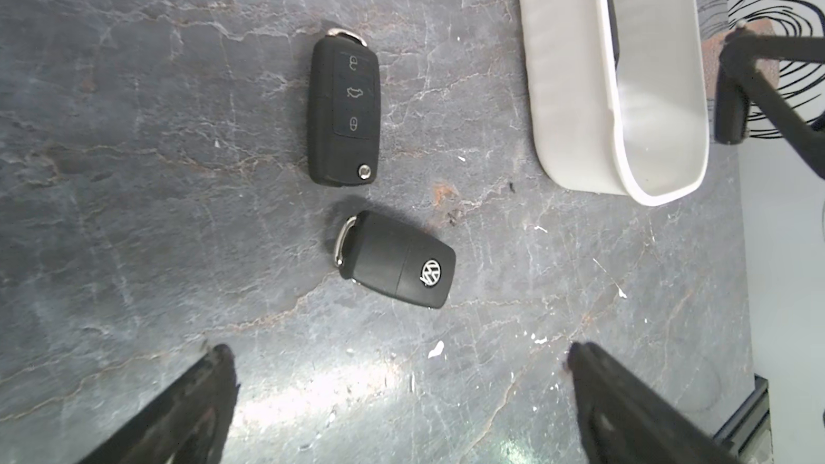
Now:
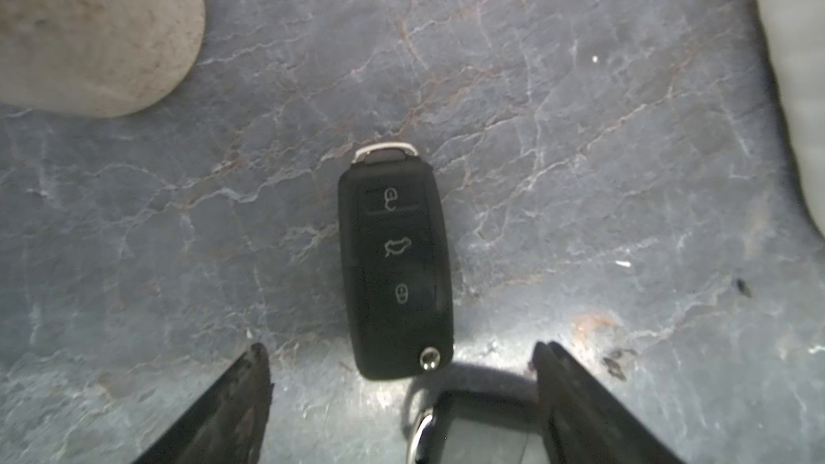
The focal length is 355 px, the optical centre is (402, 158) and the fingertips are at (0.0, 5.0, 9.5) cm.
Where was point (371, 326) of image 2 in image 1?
[332, 140]
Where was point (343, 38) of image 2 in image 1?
out of view
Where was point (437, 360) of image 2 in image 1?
[368, 175]
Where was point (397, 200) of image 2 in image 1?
[357, 65]
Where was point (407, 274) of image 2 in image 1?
[358, 112]
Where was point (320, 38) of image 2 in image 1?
out of view
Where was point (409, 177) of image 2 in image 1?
[364, 55]
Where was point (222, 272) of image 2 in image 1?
[201, 87]
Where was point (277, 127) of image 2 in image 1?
out of view
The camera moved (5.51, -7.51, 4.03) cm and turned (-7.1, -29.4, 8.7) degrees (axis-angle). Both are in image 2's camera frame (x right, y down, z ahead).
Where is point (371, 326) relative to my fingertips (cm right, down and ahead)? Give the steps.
Match in image 1: (332, 140)
Lens distortion: small
Corrected for the turn = (332, 140) rotated by (7.1, 29.4, -8.7) degrees = (513, 90)
Parallax in y = 90 − 326 = -236 px
Pixels from centre = 90 − 158 = -68 px
Depth = (focal length × move down − pixels from centre × move ahead) ÷ parallax = (355 × (-7.51) − (-68) × 4.03) ÷ (-236) = (-2666.05 − (-274.04)) ÷ (-236) = -2392.01 ÷ (-236) = 10.1 cm
Right of the camera ≈ -0.9 cm
Down from the camera ≈ 4.5 cm
From the fingertips = (right, down, depth) − fingertips = (-0.9, 4.5, 10.1) − (0.0, 5.0, 9.5) = (-0.9, -0.5, 0.6) cm
Would the fingertips close on that exact spot? maybe
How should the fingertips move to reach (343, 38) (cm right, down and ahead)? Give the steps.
Match in image 1: out of view, so can't triangulate
Estimated depth ≈ 12.4 cm
Right of the camera ≈ -2.1 cm
Down from the camera ≈ -3.9 cm
From the fingertips = (right, down, depth) − fingertips = (-2.1, -3.9, 12.4) − (0.0, 5.0, 9.5) = (-2.1, -8.9, 2.9) cm
Would the fingertips close on that exact spot? no
